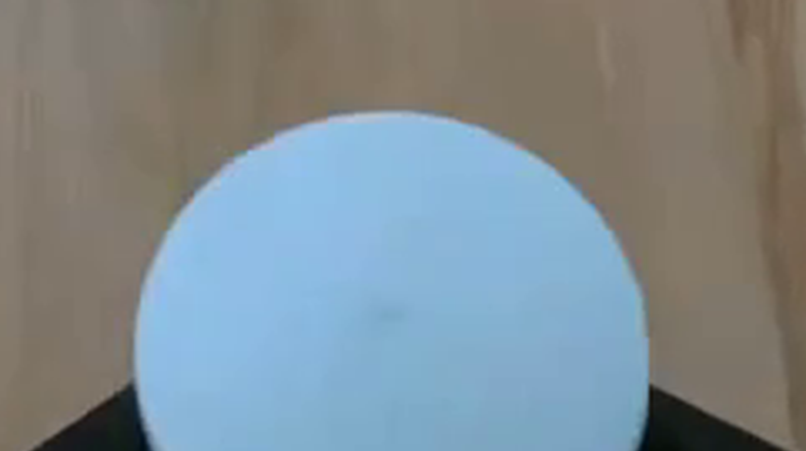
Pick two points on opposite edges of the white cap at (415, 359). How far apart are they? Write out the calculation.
Actual size ≈ 3.8 cm
Edges: (135, 359), (647, 359)
Apparent size = 647 - 135 = 512 px
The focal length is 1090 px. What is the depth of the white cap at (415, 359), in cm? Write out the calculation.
Depth = focal length * actual size / apparent size = 1090 * 3.8 / 512 = 8.1 cm
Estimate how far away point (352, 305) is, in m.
0.083
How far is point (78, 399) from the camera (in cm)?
16.4
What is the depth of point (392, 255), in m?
0.084
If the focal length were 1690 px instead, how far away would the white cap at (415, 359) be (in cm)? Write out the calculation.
Depth = focal length * actual size / apparent size = 1690 * 3.8 / 512 = 12.5 cm
